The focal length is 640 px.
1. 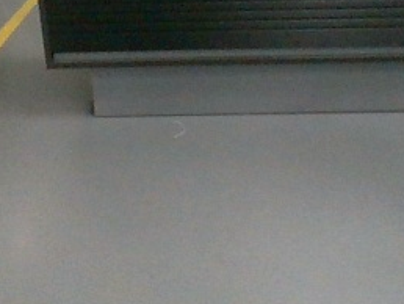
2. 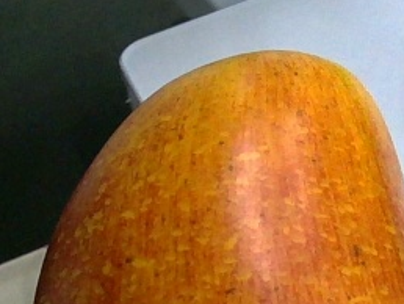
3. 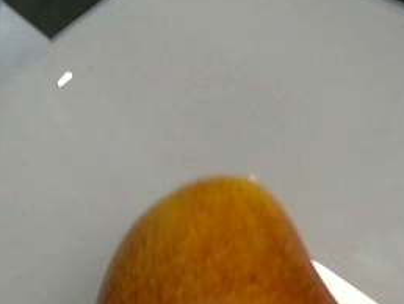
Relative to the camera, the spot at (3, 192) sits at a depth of 0.23 m.
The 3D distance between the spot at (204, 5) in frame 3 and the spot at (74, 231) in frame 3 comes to 0.11 m.
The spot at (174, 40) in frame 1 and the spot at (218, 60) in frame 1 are 0.11 m apart.
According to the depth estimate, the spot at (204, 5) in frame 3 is 0.27 m from the camera.
